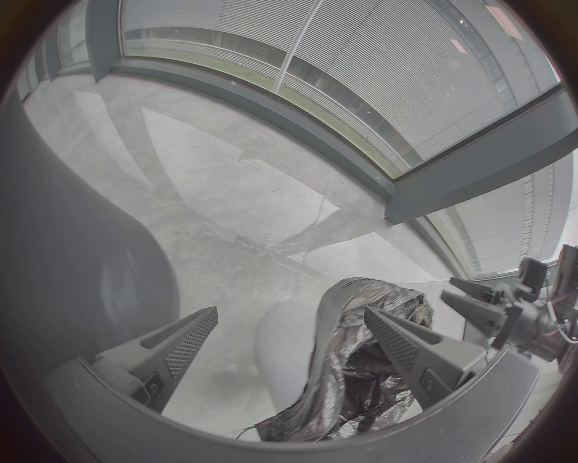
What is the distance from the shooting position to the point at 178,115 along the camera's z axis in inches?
12.54

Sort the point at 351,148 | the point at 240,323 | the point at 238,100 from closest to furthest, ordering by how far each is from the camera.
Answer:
the point at 240,323 → the point at 238,100 → the point at 351,148

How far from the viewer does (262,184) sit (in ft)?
1.231

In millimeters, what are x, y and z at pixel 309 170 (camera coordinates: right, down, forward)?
(62, -184, 446)

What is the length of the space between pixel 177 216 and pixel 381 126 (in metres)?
0.627

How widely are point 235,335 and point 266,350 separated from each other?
0.246 feet

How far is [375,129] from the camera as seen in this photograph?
41.7 centimetres

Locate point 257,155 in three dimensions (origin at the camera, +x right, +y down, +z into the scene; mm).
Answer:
(-86, -206, 388)

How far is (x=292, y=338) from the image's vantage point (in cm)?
29.8

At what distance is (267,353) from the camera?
0.279m

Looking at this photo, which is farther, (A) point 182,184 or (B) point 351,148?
(B) point 351,148

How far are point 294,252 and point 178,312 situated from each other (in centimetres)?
28.6

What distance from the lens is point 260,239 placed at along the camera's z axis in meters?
0.345

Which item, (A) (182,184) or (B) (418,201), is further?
(B) (418,201)

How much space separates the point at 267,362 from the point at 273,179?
43.5 centimetres

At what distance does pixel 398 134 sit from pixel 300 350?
67.1cm

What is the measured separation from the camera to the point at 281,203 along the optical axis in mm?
384

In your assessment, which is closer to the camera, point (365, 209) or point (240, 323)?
point (240, 323)

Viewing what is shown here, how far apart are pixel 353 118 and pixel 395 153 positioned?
0.199 meters

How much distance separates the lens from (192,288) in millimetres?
272

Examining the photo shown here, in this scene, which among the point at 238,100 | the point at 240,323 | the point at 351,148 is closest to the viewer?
the point at 240,323

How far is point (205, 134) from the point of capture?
1.121ft

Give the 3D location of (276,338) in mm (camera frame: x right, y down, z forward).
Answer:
(-28, 227, 289)
